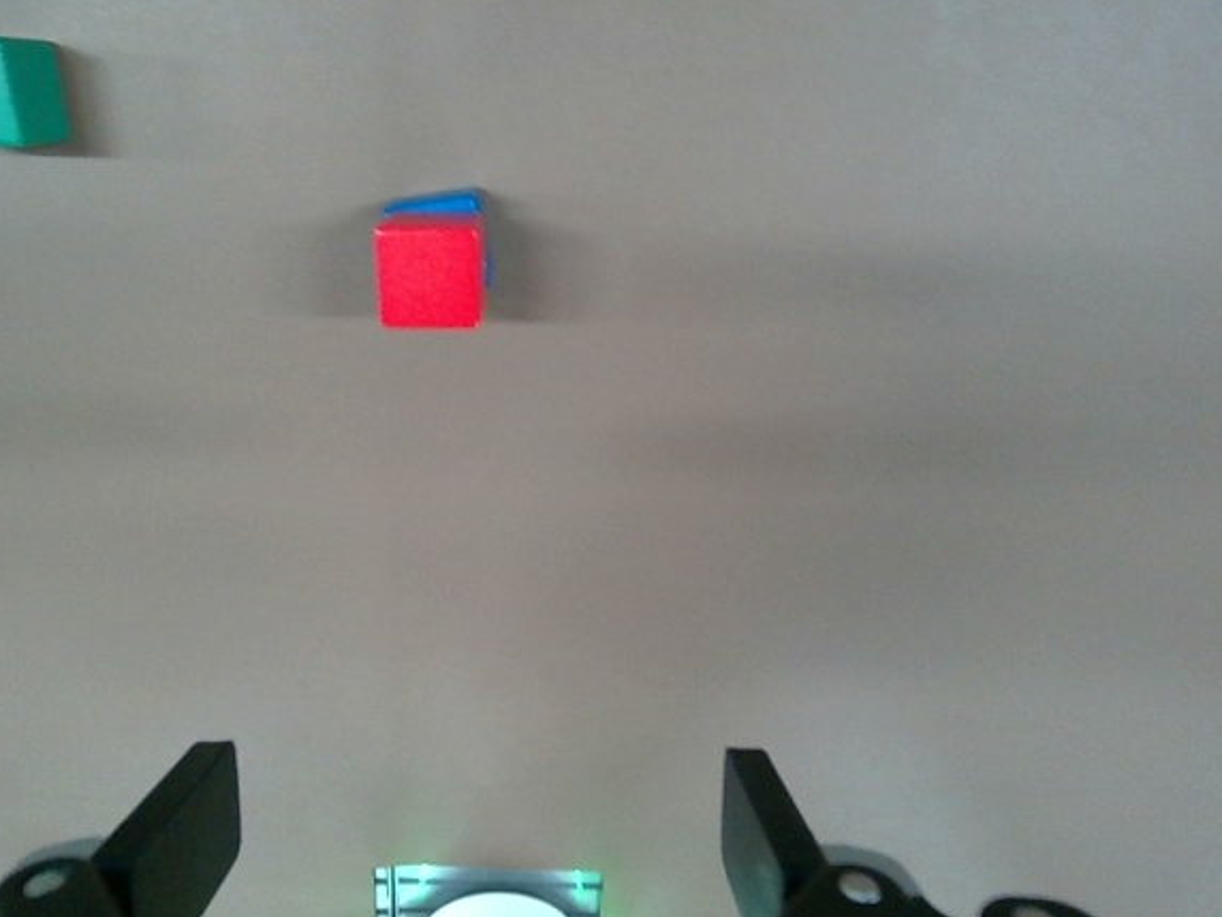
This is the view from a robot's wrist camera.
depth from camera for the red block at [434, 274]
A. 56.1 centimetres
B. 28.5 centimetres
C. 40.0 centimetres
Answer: C. 40.0 centimetres
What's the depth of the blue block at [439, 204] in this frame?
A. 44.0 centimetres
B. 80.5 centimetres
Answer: A. 44.0 centimetres
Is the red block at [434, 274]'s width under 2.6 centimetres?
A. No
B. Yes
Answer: A. No
